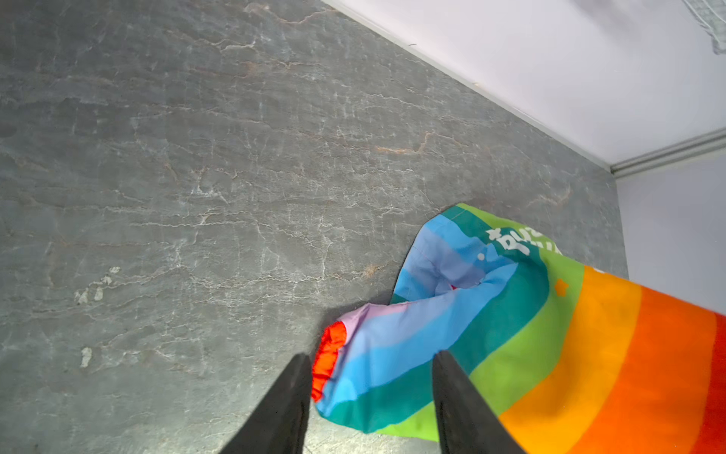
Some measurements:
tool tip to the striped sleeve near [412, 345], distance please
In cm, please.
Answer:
18
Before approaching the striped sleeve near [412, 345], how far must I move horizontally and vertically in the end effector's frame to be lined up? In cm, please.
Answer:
right by 5, then down by 13
